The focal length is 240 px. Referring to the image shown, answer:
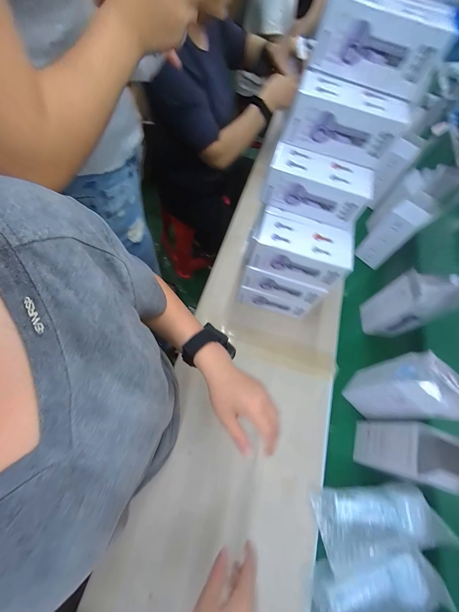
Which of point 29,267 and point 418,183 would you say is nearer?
point 29,267

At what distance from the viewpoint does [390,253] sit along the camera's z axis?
654 mm

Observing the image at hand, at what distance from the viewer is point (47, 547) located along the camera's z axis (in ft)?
0.511

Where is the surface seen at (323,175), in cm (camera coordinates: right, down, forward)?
(14.9, -20.6, 38.4)

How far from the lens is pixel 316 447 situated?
1.569 feet

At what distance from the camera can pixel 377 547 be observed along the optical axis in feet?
1.247

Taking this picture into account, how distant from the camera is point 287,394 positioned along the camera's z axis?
524 millimetres

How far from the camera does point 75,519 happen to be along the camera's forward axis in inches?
6.65

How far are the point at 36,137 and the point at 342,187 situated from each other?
387mm

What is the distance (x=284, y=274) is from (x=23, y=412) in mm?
404

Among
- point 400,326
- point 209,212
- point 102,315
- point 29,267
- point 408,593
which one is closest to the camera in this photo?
point 29,267

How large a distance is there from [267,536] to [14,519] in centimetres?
41.4

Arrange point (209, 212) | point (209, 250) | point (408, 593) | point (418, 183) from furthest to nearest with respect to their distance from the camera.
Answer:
point (209, 250), point (209, 212), point (418, 183), point (408, 593)

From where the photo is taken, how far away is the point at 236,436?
11.49 inches

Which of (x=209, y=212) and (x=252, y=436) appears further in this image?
(x=209, y=212)

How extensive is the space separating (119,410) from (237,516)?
1.252 feet

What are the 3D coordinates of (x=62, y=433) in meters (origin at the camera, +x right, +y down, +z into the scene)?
(-0.112, 0.085, 0.163)

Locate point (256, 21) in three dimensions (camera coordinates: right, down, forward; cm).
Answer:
(14.7, -152.5, 129.9)

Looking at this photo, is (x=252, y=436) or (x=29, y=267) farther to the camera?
(x=252, y=436)

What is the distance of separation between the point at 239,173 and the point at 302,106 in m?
0.734

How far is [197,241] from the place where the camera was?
1369mm

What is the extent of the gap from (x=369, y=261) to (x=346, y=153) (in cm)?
39.5

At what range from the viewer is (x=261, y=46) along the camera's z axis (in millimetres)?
759
